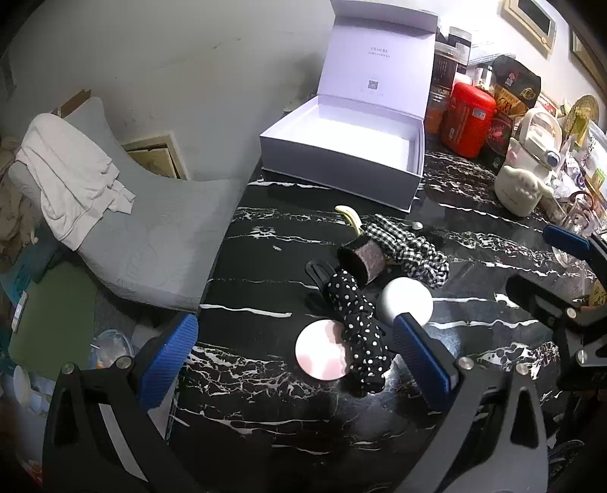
The distance separating the grey cushion near (152,235) and pixel (448,77) is roughly 895 mm.
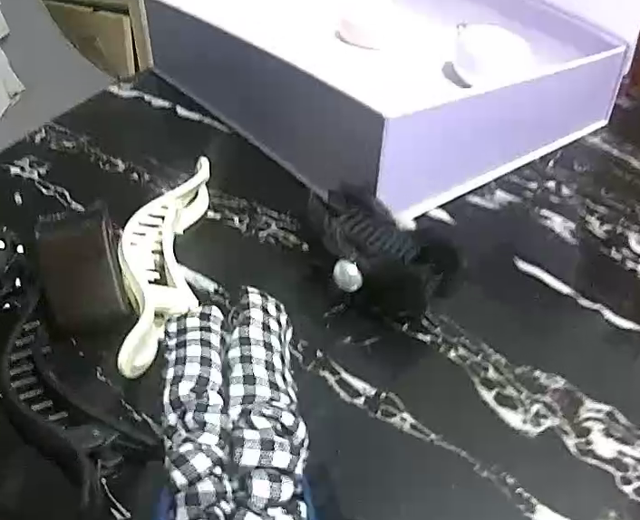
The distance separating the black marble counter near (557,395) and pixel (58,3) is roughly 1135 mm.
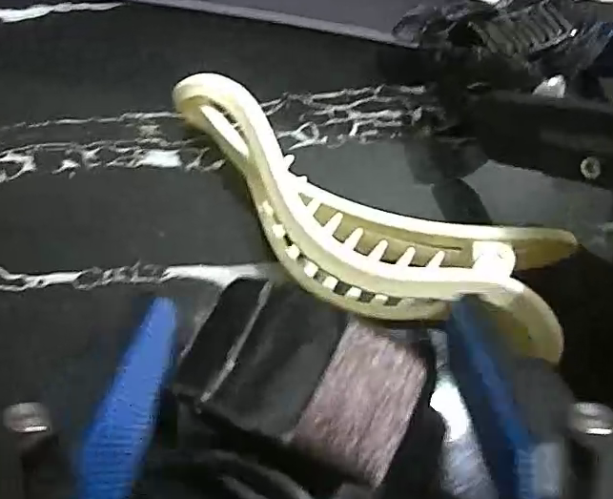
The distance separating pixel (412,300) and pixel (111,74) is roughly 109 mm.
